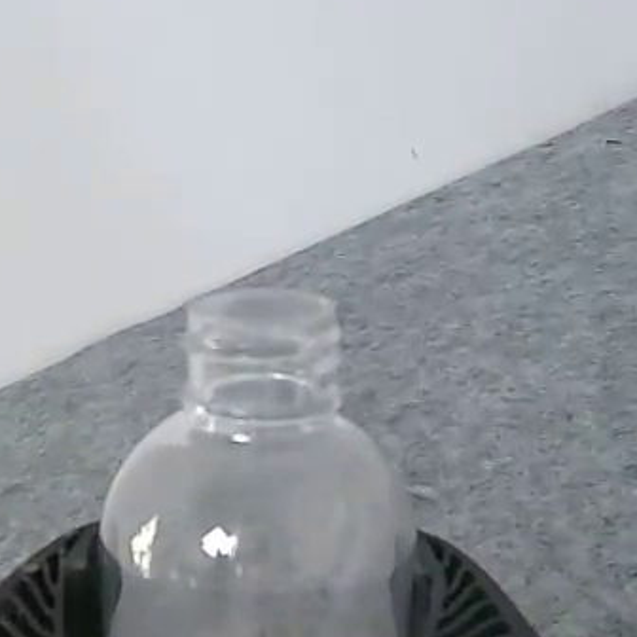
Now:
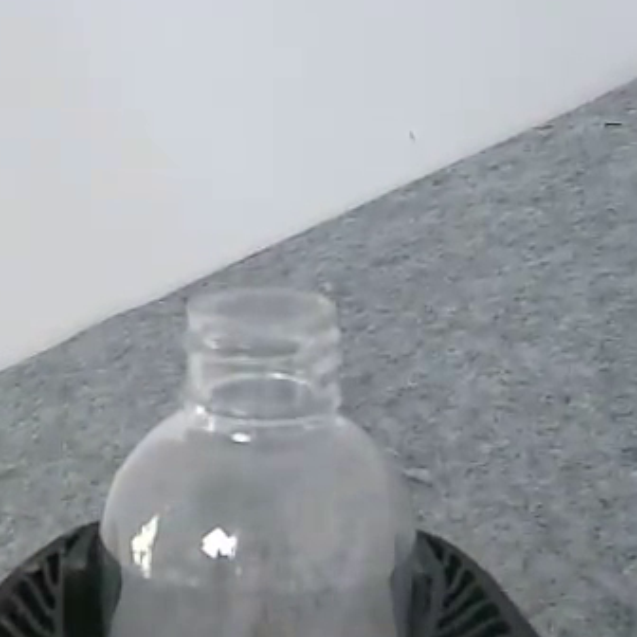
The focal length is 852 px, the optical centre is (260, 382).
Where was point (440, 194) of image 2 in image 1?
[443, 211]
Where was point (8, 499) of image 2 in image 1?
[14, 514]
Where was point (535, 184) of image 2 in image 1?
[537, 202]
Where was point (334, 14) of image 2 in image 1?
[338, 34]
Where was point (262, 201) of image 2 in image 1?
[266, 218]
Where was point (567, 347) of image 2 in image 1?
[569, 365]
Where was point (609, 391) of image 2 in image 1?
[611, 409]
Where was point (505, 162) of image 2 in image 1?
[507, 179]
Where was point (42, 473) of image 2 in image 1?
[48, 488]
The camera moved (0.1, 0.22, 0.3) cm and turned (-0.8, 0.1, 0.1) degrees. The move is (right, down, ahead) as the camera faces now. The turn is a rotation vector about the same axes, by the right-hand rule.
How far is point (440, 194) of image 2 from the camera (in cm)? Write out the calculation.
Match in image 1: (443, 211)
Lens distortion: small
With the camera's turn undone = (443, 211) rotated by (0.8, -0.1, -0.1) degrees = (442, 198)
Shift in y = 198 - 194 = 4 px, too small to triangulate
Depth by eye ≈ 51.3 cm
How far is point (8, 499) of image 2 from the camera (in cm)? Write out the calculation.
Match in image 1: (14, 514)
Lens distortion: small
With the camera's turn undone = (14, 514) rotated by (0.8, -0.1, -0.1) degrees = (13, 502)
Shift in x = 13 - 8 = 5 px, too small to triangulate
Depth by eye ≈ 39.0 cm
